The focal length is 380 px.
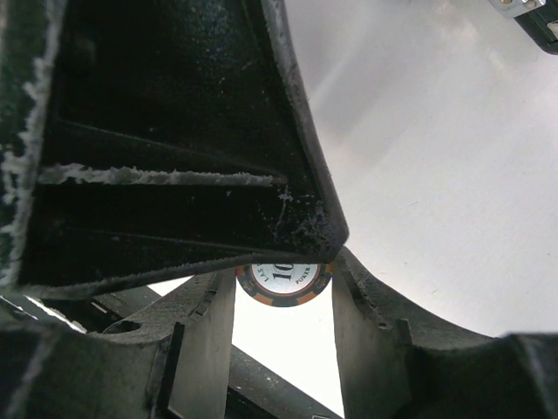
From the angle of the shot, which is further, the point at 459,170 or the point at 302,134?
the point at 459,170

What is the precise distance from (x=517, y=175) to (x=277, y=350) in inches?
6.98

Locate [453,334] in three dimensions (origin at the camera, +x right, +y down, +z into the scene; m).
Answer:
(0.031, 0.022, 0.065)

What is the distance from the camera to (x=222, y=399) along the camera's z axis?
9.8 centimetres

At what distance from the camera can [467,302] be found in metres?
0.23

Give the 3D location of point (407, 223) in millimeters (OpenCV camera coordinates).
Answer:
(75, 8, 217)

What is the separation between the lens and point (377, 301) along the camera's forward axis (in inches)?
3.48

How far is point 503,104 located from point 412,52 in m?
0.06

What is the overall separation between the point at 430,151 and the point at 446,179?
20 mm

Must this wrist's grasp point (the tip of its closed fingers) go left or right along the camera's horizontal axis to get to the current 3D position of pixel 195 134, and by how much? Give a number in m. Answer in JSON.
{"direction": "left", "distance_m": 0.018}

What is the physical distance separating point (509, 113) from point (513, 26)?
4.6cm

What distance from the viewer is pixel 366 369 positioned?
0.252 feet

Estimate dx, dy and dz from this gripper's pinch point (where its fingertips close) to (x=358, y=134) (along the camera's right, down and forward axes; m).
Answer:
(0.041, -0.058, 0.055)

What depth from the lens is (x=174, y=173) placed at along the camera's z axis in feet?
0.22

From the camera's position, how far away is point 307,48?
192mm

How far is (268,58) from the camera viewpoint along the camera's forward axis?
6.6cm

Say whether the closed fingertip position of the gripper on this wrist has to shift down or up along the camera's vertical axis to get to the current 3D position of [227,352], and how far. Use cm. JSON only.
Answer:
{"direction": "down", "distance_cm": 2.2}

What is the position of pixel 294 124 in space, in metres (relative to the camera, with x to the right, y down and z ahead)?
(0.003, -0.017, 0.076)

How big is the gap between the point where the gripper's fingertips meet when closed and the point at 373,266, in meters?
0.09

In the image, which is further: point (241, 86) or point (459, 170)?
point (459, 170)

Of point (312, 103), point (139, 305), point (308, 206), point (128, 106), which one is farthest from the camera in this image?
point (139, 305)

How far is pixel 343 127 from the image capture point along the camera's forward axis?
0.665ft

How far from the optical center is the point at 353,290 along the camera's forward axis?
97 millimetres

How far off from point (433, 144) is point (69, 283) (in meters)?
0.20

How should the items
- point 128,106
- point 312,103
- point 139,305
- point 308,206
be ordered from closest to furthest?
point 128,106 → point 308,206 → point 312,103 → point 139,305

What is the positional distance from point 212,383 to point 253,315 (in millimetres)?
140

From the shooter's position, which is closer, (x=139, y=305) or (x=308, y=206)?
(x=308, y=206)
